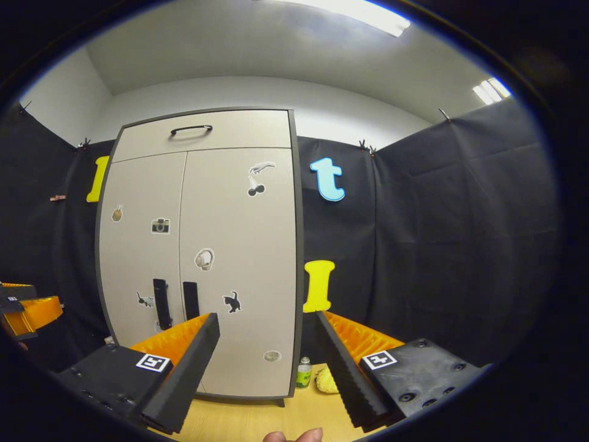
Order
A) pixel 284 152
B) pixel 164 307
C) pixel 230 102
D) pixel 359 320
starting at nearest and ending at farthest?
pixel 164 307, pixel 284 152, pixel 359 320, pixel 230 102

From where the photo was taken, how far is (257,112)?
1.607ft

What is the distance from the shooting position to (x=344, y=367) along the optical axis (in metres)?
0.071

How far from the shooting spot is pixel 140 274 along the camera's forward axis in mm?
373

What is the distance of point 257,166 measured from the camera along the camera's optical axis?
0.461 m

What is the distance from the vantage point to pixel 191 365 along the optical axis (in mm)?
64

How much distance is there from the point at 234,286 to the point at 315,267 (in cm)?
61.0

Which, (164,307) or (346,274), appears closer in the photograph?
(164,307)

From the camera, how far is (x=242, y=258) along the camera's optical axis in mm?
414

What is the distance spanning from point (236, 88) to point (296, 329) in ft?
6.676

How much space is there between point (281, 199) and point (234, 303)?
29.4cm

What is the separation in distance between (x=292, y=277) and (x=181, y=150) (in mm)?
470

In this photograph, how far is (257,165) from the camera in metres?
0.462

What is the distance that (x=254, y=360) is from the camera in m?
0.371

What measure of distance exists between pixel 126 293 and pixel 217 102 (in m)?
1.718

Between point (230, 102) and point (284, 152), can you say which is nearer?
point (284, 152)

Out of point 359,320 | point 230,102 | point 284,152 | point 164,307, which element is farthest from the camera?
point 230,102

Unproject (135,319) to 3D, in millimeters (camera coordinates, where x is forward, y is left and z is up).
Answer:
(345, 428, -316)

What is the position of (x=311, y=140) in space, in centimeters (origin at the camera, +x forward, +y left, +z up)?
(110.4, -12.0, 55.3)

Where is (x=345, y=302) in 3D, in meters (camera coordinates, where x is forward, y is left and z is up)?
(0.959, -0.288, -0.490)

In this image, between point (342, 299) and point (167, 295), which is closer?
point (167, 295)

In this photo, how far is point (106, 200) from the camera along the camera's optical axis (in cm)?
34.1

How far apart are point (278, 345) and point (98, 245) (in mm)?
558
